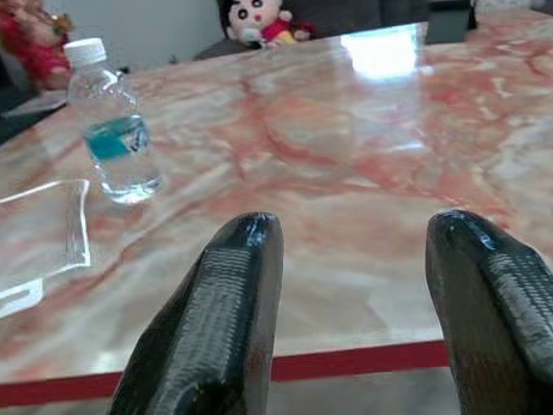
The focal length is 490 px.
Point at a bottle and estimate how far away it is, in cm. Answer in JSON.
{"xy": [116, 137], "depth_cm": 40.1}
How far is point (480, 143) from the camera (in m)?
0.42
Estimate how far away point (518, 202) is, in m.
0.33
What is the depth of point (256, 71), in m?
0.82
